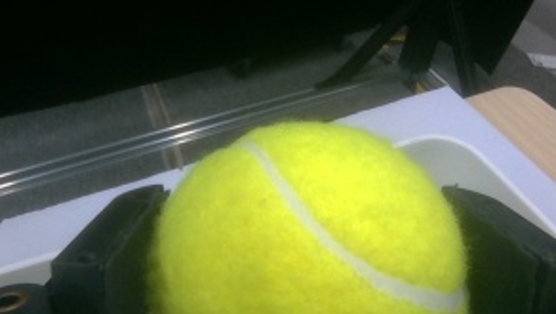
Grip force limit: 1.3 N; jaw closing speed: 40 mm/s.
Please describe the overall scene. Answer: A bright yellow-green ball with a pale curved seam fills the lower centre of the view, with a dark gripper jaw on either side. Behind it are the rim of a white container, a light surface and a patch of wood-coloured surface at the right. The background is dim, with grey flooring and a large black area at the top.
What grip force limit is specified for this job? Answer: 1.3 N
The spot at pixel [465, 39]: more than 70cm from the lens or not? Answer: Yes.
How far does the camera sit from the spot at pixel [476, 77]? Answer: 132cm.
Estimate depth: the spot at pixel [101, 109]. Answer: 133cm.
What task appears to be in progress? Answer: The gripper appears to be grasping or handling a tennis ball.
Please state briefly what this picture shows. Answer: The picture shows a fuzzy yellow-green tennis ball between two black gripper jaws, with a white container behind it.
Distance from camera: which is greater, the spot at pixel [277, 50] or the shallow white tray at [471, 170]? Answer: The spot at pixel [277, 50].
